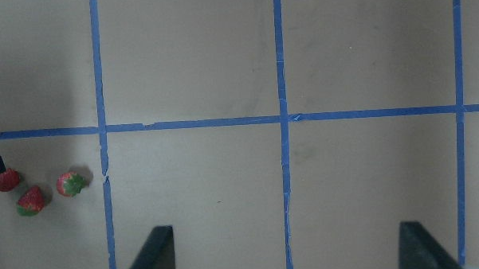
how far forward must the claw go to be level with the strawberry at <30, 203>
300 mm along the approach axis.
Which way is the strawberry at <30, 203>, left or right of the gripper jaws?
Going by the photo, left.
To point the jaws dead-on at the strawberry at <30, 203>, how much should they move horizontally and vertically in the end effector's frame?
Shift 305 mm left and 108 mm down.
